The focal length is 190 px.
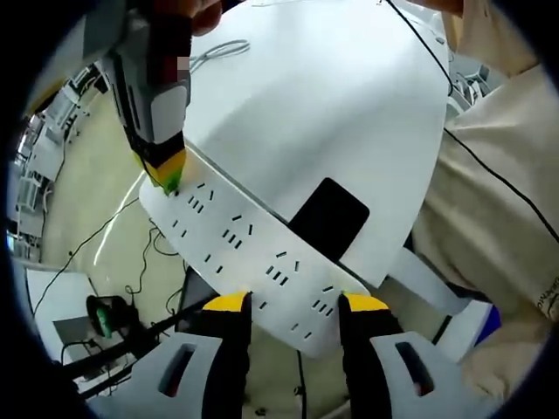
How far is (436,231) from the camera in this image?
0.25 m

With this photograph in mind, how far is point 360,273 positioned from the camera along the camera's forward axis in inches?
5.50

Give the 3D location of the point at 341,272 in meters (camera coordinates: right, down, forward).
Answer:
(0.036, 0.046, 0.126)

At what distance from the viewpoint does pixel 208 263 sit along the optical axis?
0.409ft

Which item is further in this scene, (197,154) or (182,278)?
(182,278)

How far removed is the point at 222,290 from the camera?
122 millimetres

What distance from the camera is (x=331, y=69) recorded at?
0.20 meters

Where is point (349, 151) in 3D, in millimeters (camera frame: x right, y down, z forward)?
(55, -56, 164)

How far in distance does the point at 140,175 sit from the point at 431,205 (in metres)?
1.47

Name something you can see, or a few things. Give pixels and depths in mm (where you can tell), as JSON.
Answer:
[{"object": "coiled white cable", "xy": [218, 54]}, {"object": "white table", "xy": [332, 105], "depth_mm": 177}, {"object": "white power strip", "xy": [249, 249], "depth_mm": 127}, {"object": "black bracket", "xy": [328, 218], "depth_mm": 147}]

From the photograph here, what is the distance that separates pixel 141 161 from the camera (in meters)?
0.09

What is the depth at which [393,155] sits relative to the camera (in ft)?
0.55

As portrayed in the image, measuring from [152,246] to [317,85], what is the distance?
113.3 cm

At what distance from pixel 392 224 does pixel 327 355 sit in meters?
0.13

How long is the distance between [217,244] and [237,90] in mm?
174

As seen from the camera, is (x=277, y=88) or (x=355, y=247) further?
(x=277, y=88)

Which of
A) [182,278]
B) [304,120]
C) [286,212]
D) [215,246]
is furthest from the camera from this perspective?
[182,278]

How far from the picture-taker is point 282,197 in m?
0.15
